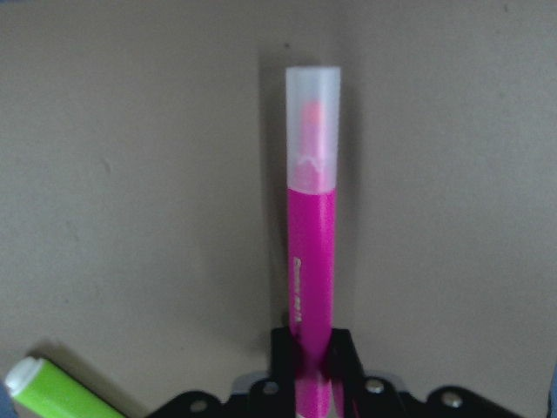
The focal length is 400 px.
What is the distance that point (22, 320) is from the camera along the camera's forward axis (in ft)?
0.48

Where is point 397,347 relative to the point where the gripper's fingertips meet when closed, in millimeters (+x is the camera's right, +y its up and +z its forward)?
(36, 2, 5)

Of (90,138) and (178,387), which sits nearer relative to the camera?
(90,138)

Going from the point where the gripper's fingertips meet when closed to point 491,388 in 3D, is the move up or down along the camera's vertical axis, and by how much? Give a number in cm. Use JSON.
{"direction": "down", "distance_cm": 2.1}

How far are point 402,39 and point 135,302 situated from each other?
12.6cm

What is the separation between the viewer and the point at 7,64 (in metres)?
0.11

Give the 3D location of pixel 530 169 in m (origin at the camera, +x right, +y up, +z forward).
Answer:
(0.085, 0.013, 0.138)

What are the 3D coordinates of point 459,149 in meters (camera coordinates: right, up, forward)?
(0.058, 0.019, 0.133)

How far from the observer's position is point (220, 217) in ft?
0.45

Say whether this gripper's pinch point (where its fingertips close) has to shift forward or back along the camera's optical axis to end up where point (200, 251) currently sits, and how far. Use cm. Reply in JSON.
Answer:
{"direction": "back", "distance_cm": 1.9}

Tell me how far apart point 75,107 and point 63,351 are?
0.308ft

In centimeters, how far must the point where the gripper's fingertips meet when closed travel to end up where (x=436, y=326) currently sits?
5.2

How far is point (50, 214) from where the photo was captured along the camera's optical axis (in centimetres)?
13.1

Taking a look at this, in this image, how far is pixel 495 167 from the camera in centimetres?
13.7

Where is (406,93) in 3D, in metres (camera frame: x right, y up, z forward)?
(0.038, 0.035, 0.125)

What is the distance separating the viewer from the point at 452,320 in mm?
161

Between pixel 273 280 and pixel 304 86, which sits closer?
pixel 304 86

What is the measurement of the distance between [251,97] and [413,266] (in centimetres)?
8.5

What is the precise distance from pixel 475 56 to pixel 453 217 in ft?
0.18

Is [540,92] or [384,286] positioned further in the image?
[384,286]

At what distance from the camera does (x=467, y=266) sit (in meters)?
0.15

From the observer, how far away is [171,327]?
15.2cm

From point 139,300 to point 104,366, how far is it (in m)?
0.04

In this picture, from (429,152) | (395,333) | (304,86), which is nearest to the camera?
(304,86)

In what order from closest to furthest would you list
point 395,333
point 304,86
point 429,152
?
point 304,86
point 429,152
point 395,333

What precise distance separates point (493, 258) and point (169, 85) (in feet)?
0.42

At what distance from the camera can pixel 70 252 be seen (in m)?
0.14
